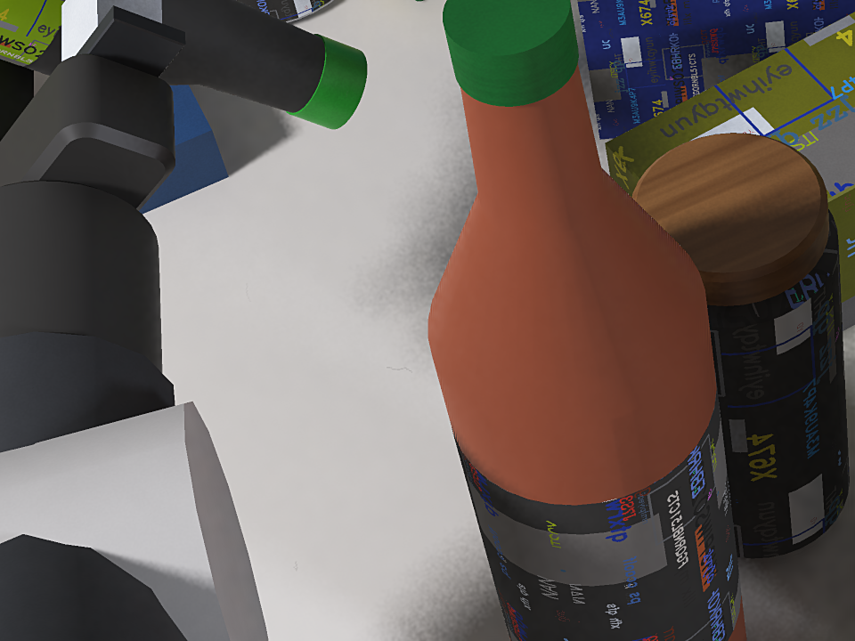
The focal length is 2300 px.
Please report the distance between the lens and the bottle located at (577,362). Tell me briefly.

The bottle located at (577,362) sits about 0.590 m away.

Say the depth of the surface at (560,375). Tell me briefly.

Estimated at 0.592 m.

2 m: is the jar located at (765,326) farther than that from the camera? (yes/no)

no

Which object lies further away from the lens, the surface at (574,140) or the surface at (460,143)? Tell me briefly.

The surface at (460,143), by depth.

